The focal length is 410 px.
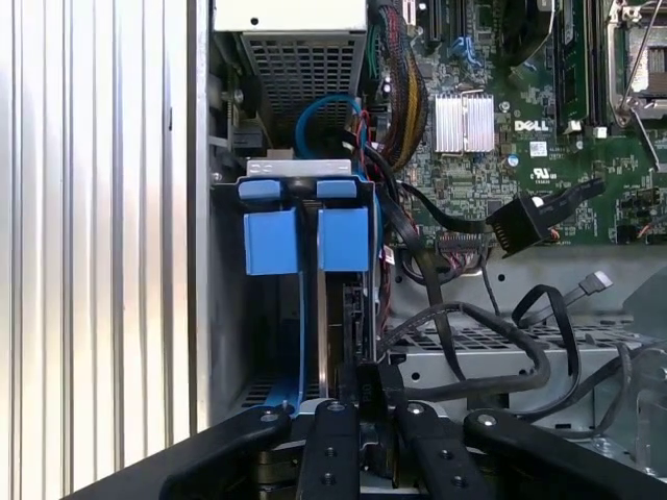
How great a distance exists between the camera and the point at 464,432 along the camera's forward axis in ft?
0.343

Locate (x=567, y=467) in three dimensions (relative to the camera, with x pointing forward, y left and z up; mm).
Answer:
(86, -49, -45)

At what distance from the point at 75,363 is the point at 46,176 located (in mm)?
151

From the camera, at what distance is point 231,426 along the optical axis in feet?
0.344

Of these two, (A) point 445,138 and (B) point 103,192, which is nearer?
(A) point 445,138

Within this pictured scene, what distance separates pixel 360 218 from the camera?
173 millimetres

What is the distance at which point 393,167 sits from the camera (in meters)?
0.248

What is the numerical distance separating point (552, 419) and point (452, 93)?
232mm

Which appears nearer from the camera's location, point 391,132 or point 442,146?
point 391,132

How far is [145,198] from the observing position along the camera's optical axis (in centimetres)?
32.8

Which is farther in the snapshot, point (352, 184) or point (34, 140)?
point (34, 140)

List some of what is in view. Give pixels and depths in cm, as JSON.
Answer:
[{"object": "disk", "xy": [344, 240], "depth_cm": 17.3}, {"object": "case wall", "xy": [199, 125], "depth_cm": 16.1}, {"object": "motherboard", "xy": [542, 177], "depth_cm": 31.2}]

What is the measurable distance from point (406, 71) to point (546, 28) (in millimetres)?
97

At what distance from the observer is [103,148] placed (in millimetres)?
328

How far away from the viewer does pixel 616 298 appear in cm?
32.2

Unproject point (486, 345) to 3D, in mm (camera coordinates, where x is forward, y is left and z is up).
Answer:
(248, -92, -55)

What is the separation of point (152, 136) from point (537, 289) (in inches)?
12.14

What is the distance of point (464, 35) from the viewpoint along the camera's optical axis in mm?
307
